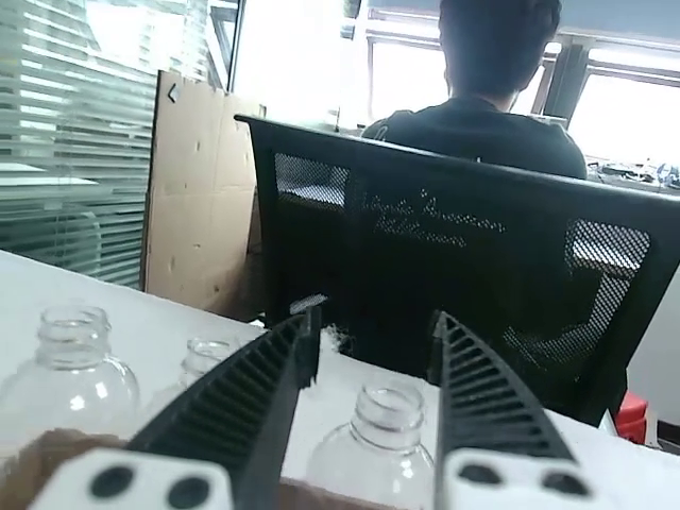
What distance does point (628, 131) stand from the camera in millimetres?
2016

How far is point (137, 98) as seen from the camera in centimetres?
114.9

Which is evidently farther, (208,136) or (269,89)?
(269,89)

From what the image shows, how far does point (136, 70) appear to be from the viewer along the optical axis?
1.127m

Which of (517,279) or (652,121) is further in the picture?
(652,121)

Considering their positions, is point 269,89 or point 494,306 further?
point 269,89

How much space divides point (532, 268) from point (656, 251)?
10.9 cm

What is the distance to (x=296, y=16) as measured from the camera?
5.602ft

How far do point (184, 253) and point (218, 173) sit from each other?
0.228 meters

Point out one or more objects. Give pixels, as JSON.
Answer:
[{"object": "black mesh chair", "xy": [446, 267]}]

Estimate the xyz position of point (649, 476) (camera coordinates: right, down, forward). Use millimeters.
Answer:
(211, 155, 336)

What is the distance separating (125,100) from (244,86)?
0.506 meters

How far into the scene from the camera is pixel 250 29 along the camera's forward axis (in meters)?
1.494

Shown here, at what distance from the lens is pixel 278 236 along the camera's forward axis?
1.854 ft

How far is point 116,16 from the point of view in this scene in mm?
1039

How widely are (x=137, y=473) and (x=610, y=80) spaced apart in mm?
2345

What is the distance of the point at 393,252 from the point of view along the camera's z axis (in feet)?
1.748

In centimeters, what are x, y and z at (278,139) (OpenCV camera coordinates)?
(-7.5, -12.3, 51.0)
